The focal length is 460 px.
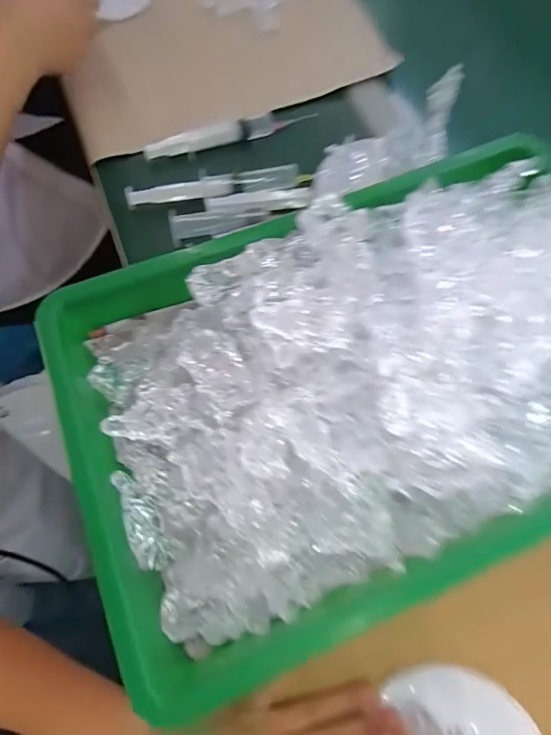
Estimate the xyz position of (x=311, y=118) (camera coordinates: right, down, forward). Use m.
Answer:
(0.041, -0.280, 0.513)

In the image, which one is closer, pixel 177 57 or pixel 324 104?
pixel 324 104

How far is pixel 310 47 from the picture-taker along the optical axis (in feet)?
2.241

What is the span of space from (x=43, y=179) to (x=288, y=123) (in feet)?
1.092

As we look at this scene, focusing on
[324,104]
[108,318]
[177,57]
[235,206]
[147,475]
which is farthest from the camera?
[177,57]

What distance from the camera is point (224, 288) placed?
0.328 metres

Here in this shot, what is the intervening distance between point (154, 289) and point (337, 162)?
0.785 ft

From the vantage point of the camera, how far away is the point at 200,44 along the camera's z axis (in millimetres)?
632

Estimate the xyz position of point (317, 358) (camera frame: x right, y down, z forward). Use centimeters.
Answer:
(2.9, -0.6, 31.7)

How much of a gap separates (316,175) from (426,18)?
73.1 cm

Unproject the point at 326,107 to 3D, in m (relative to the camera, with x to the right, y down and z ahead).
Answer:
(0.057, -0.293, 0.514)

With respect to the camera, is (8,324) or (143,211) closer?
(143,211)

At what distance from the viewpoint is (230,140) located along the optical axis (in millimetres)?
497

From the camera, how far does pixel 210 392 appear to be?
1.007 feet

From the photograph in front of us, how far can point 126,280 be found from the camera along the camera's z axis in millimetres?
328

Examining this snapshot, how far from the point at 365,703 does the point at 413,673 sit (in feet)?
0.130

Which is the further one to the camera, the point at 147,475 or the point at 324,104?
the point at 324,104

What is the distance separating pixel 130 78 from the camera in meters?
0.700

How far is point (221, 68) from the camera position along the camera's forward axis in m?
0.698

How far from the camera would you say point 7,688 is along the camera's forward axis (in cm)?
31.2

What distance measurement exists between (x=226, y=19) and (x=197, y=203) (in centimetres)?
28.7

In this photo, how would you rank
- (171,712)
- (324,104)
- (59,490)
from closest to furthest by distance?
(171,712) < (324,104) < (59,490)

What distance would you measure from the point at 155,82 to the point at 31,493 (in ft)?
2.350
